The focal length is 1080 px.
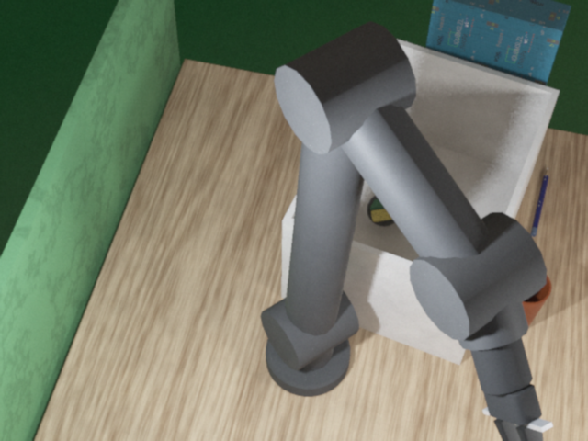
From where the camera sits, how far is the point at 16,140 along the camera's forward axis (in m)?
3.01

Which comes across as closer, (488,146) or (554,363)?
(554,363)

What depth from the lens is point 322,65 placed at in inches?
41.58

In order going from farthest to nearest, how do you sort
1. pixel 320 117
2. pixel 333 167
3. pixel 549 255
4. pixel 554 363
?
pixel 549 255
pixel 554 363
pixel 333 167
pixel 320 117

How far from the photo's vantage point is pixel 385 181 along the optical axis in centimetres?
109.7

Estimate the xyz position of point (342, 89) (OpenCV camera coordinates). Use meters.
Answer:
(0.047, -0.127, 1.049)

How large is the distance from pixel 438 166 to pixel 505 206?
76.3cm

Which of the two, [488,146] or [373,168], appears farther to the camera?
[488,146]

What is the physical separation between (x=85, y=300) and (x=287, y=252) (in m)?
0.37

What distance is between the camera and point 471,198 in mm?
1847

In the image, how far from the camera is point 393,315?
5.373 feet

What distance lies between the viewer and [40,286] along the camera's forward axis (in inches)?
60.29

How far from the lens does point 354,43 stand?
1.07m

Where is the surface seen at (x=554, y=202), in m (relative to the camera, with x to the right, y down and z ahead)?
(0.444, -0.031, 1.849)

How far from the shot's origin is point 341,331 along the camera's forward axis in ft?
5.08

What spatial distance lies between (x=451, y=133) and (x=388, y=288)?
403 mm

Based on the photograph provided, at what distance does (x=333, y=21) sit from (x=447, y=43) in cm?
158.1

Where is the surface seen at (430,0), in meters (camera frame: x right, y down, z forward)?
(0.420, -0.677, 3.334)

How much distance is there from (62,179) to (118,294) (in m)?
0.28

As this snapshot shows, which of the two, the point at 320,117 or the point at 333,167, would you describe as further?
the point at 333,167

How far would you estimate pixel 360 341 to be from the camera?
1.70 meters

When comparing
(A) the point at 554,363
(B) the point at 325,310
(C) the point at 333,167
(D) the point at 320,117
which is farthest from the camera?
(A) the point at 554,363

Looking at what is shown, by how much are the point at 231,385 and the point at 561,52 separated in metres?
1.96
